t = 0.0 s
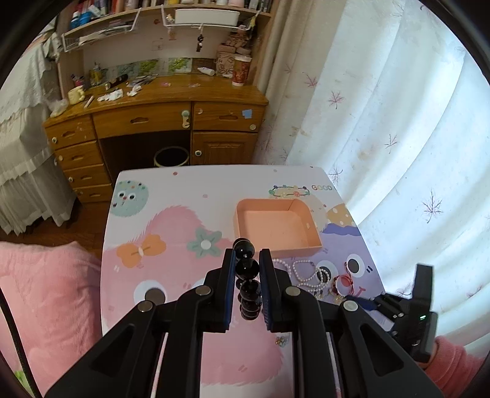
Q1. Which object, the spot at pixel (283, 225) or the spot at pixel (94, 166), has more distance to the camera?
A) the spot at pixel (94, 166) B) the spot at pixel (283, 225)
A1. A) the spot at pixel (94, 166)

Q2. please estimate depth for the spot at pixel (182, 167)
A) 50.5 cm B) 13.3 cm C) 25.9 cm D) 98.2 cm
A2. A) 50.5 cm

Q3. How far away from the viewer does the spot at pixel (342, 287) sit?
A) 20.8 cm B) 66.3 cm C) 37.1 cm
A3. C) 37.1 cm

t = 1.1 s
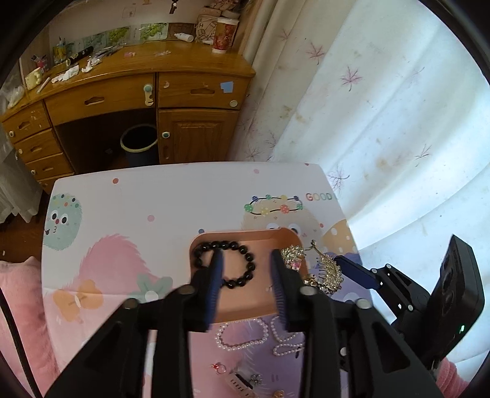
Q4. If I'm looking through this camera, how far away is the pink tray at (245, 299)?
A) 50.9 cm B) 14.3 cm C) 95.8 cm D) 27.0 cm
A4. D) 27.0 cm

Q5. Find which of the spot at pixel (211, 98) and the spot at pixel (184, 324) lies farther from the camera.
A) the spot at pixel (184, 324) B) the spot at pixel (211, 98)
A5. B) the spot at pixel (211, 98)

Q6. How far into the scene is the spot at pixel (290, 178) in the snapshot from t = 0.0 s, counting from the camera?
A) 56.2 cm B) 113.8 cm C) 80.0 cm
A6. A) 56.2 cm

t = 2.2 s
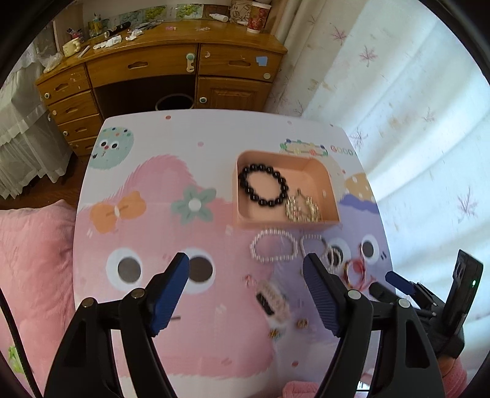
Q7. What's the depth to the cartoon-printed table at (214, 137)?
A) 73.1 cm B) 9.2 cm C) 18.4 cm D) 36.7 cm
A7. D) 36.7 cm

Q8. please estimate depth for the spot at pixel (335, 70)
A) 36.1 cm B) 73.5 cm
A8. A) 36.1 cm

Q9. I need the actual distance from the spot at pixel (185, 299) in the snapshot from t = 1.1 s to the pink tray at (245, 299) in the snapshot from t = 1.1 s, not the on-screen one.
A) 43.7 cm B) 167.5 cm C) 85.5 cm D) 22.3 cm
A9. D) 22.3 cm

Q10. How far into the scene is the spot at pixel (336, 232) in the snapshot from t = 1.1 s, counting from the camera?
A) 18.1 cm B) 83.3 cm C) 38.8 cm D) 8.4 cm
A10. C) 38.8 cm

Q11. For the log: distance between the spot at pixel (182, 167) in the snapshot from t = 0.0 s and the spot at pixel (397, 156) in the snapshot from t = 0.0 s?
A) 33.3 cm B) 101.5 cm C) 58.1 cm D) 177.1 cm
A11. C) 58.1 cm

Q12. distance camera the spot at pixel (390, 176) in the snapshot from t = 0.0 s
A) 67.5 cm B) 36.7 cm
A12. B) 36.7 cm

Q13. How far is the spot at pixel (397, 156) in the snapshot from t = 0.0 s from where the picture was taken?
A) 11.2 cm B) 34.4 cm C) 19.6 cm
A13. B) 34.4 cm

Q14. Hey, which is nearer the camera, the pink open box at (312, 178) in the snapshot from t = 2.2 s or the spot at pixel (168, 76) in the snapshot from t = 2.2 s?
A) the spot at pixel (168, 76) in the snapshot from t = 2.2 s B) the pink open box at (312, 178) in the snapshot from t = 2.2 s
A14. B) the pink open box at (312, 178) in the snapshot from t = 2.2 s

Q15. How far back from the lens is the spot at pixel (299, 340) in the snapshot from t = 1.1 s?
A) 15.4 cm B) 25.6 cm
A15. B) 25.6 cm

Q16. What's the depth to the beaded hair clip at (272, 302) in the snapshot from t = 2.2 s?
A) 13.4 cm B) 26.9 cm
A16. B) 26.9 cm

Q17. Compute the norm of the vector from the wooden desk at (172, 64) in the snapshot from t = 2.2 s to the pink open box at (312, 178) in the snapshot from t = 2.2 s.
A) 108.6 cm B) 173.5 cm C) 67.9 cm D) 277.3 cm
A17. C) 67.9 cm

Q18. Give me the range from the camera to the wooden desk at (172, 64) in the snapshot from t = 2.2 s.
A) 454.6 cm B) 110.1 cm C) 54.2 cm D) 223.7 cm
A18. C) 54.2 cm

